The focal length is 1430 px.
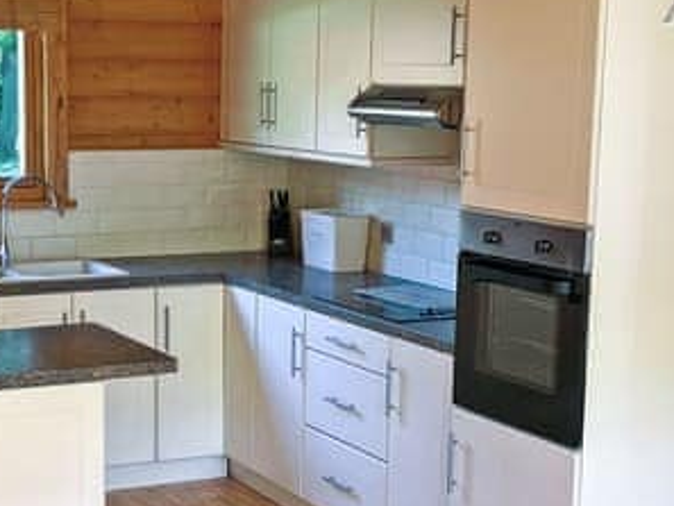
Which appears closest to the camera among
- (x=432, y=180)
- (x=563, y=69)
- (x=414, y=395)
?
(x=563, y=69)

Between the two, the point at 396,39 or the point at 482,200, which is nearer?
the point at 482,200

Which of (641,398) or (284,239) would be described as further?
(284,239)

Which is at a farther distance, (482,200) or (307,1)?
(307,1)

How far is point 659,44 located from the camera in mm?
3719

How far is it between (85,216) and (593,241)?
287cm

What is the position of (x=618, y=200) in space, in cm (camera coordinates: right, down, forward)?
(72, -13, 374)

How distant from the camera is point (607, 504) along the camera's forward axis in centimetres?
386

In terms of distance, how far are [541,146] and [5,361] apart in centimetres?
152

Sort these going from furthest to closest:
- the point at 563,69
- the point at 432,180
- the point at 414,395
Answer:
the point at 432,180 → the point at 414,395 → the point at 563,69

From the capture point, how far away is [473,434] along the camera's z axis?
420 cm

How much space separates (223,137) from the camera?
6.19m

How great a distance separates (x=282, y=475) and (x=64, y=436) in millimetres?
1794

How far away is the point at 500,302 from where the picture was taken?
4.06 m

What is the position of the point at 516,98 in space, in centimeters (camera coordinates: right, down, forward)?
(49, -42, 395)

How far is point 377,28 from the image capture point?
502cm

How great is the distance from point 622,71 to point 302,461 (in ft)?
7.04

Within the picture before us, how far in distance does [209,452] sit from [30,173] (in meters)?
1.38

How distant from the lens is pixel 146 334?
5.49 metres

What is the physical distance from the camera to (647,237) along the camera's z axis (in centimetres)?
380

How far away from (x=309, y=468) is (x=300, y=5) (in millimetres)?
1766

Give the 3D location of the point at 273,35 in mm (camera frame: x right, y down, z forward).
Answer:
(-256, -870, 5722)

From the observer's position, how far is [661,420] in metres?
3.91
